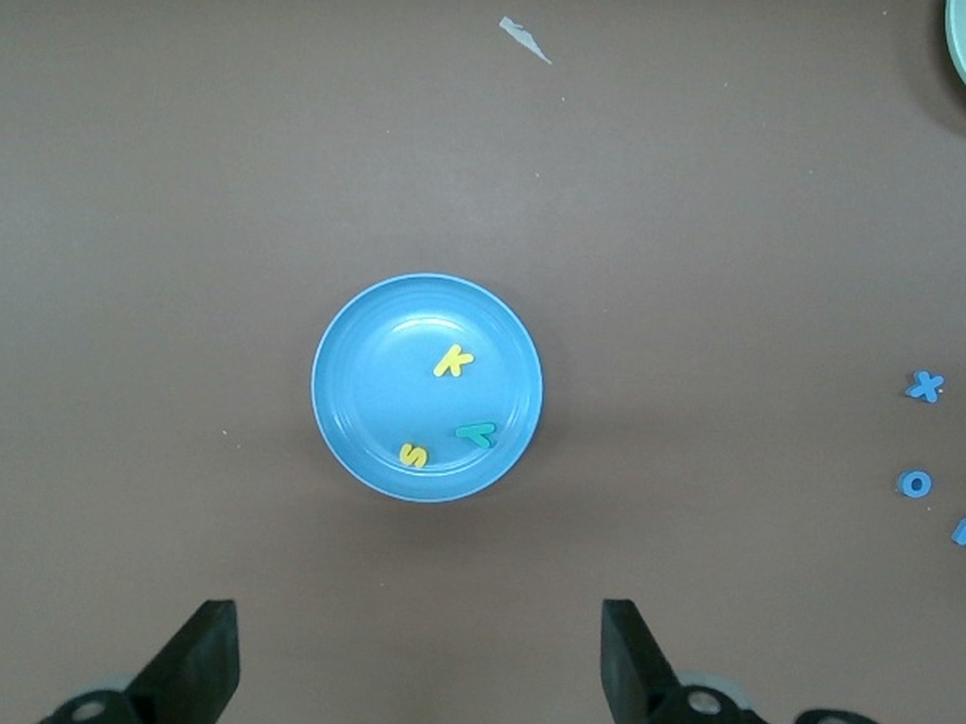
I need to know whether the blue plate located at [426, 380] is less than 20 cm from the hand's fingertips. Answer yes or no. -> no
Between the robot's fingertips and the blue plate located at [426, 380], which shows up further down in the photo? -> the robot's fingertips
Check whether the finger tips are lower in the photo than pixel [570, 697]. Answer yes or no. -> no
